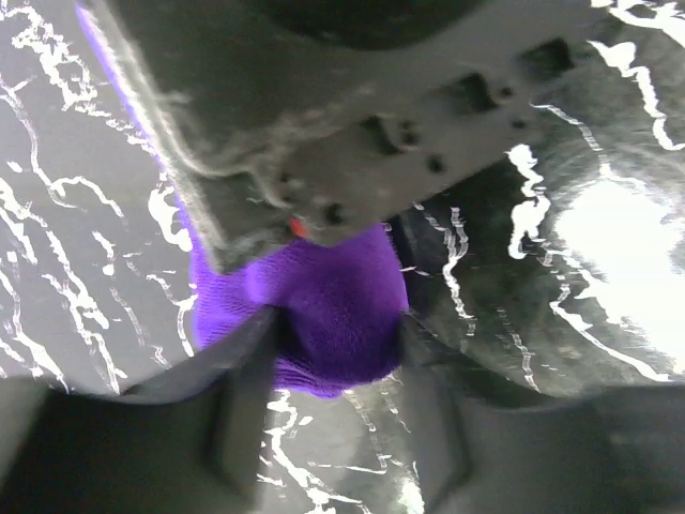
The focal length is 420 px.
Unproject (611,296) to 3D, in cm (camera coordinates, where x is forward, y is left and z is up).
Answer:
(14.3, -9.3, -1.2)

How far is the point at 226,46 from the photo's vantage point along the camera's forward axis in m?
0.046

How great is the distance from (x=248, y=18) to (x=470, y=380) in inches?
2.76

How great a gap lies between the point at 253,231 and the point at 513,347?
13.2cm

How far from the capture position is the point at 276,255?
12.5 cm

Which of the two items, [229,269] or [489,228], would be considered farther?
[489,228]

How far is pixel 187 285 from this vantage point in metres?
0.216

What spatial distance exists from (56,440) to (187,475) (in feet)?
0.101

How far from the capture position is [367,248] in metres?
0.127

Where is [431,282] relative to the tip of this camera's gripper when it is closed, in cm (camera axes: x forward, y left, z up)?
(1.7, -3.7, 1.1)

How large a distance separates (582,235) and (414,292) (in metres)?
0.064

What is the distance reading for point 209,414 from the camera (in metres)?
0.064

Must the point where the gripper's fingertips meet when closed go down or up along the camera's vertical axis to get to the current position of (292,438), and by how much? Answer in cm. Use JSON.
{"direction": "down", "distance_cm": 6.9}

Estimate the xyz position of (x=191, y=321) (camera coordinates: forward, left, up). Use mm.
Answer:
(219, 81, -32)

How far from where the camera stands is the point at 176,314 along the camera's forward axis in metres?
0.223

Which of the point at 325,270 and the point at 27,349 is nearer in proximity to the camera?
the point at 325,270

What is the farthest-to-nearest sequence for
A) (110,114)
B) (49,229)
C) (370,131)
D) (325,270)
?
(49,229)
(110,114)
(325,270)
(370,131)

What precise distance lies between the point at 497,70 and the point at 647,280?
11.3 centimetres

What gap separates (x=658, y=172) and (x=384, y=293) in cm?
9.6

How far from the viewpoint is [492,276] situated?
15.7cm

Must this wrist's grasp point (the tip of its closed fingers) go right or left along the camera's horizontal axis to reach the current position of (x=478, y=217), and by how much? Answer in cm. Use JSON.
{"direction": "right", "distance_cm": 5.2}

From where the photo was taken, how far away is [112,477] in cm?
4.4

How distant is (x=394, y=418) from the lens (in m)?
0.183

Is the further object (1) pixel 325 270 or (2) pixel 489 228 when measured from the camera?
(2) pixel 489 228

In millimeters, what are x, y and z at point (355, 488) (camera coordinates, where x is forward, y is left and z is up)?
(197, -6, -108)

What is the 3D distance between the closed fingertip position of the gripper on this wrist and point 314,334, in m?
0.021

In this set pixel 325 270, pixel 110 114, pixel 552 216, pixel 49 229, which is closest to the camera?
pixel 325 270
